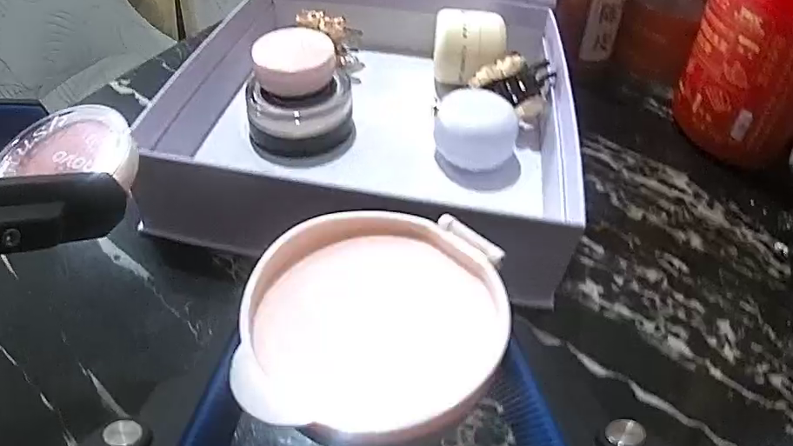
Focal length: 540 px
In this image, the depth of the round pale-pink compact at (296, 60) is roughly 30 centimetres.
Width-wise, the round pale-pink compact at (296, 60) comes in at 5 centimetres.
